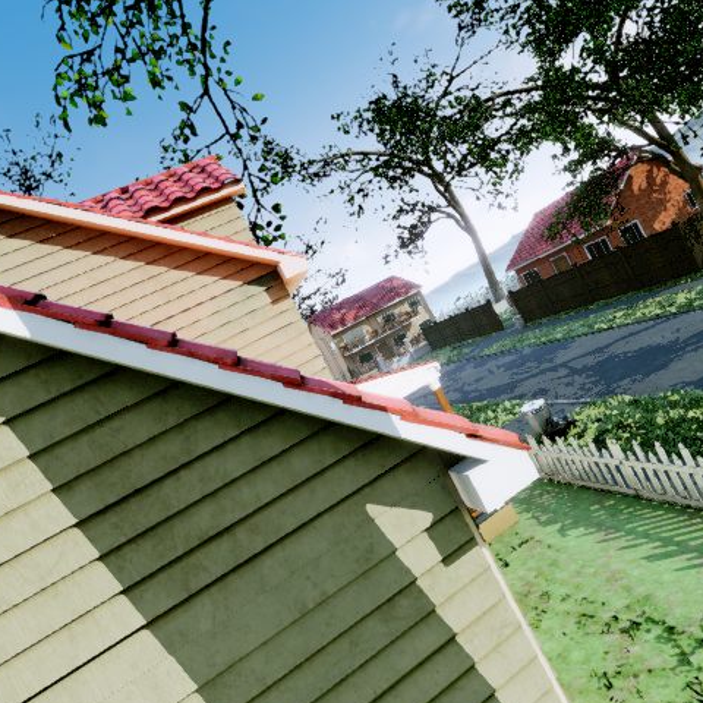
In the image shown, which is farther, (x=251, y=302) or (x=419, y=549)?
(x=251, y=302)

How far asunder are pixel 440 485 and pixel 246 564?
1.48 m

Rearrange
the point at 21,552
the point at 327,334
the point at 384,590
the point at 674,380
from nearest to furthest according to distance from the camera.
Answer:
1. the point at 21,552
2. the point at 384,590
3. the point at 674,380
4. the point at 327,334

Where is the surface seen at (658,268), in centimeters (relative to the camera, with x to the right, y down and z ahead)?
(1493, -404, 2357)

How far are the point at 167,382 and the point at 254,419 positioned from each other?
0.62 m

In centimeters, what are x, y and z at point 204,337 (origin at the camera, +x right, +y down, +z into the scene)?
(-255, -24, 798)

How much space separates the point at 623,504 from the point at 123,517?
8336 mm

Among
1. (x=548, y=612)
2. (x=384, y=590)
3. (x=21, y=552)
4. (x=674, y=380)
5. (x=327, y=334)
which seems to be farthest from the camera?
(x=327, y=334)

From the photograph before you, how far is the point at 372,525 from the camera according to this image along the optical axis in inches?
131

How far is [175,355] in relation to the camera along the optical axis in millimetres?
2819

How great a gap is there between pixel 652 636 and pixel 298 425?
5202mm

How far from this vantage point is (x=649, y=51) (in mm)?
17315

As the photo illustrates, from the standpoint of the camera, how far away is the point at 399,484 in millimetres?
3445

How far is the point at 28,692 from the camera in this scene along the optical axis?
2.62 meters

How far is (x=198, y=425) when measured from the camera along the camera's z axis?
3.09 metres

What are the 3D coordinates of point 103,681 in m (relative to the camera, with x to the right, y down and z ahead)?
(-1.48, 1.97, 2.74)

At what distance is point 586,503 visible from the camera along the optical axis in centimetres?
889

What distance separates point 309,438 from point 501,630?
79.0 inches

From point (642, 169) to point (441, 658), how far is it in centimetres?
3883

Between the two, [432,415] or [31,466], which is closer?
[31,466]

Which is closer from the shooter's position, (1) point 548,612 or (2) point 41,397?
(2) point 41,397

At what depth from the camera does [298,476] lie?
3232 mm

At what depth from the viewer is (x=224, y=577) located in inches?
119
